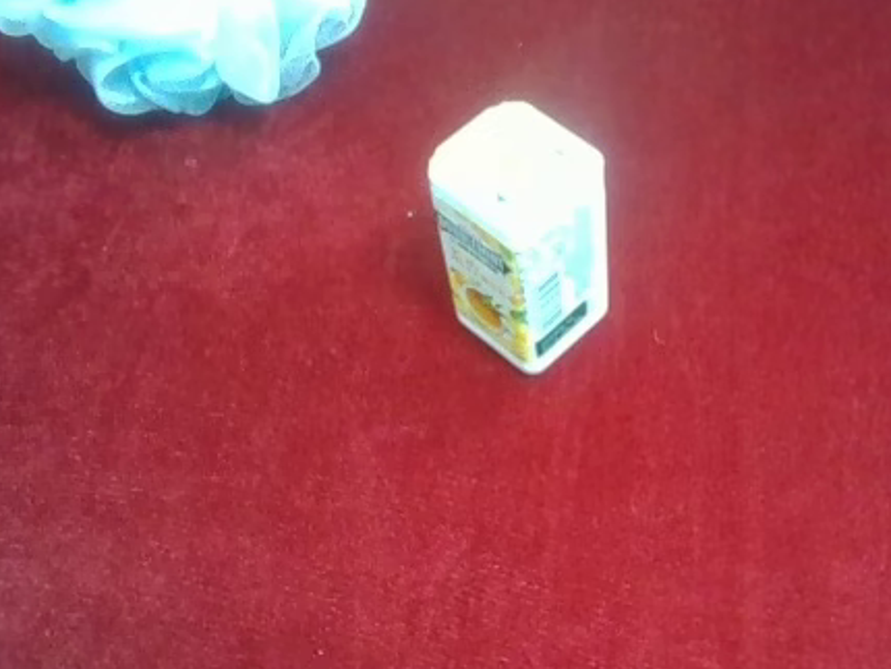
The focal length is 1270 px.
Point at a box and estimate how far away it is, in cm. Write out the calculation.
Location: (514, 181)
Opposite edges: (514, 102), (524, 371)
Size in pixels = sqrt((524 - 514)^2 + (371 - 102)^2) = 269 px
Physical size: about 8.8 cm
Distance = focal length * physical size / size in pixels = 1270 * 8.8 / 269 = 41.5 cm
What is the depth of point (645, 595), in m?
0.388
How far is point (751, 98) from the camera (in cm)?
49.4
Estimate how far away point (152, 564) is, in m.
0.407
